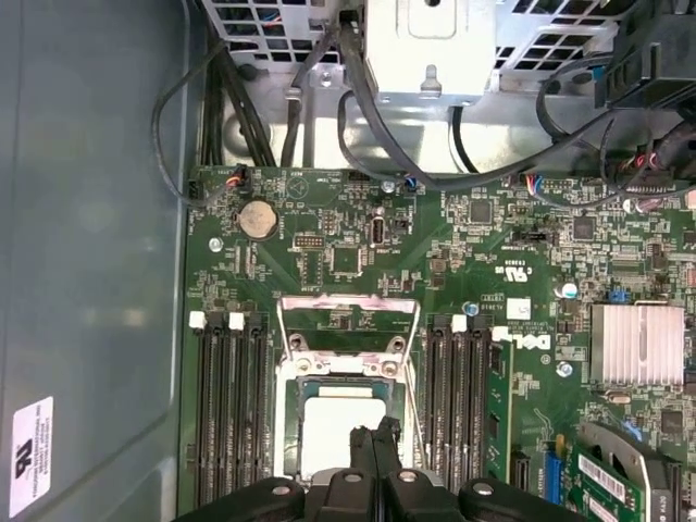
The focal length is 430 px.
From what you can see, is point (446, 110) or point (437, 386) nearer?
point (437, 386)

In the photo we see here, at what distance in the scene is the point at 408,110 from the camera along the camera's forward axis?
257mm

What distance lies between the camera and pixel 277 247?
24.0 centimetres

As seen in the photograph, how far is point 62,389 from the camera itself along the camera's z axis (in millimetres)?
140

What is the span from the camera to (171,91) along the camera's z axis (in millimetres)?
207

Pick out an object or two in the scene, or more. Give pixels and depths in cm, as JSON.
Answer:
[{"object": "cpu", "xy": [332, 430], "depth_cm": 22.8}]

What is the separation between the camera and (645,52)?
0.167m

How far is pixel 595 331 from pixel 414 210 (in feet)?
0.391

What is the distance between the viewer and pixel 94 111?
6.04 inches

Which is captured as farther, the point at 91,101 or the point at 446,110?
the point at 446,110

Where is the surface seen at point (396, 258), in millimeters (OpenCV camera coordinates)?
(28, -5, 240)

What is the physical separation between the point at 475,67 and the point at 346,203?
0.102 m

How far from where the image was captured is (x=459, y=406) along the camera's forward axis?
23.4 centimetres

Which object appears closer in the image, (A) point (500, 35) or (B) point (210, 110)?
(A) point (500, 35)

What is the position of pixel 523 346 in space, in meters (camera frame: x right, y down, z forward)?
(0.098, 0.044, 0.239)

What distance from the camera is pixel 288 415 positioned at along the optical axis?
9.26 inches

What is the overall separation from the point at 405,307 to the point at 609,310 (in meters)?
0.109

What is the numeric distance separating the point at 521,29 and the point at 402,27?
86 mm
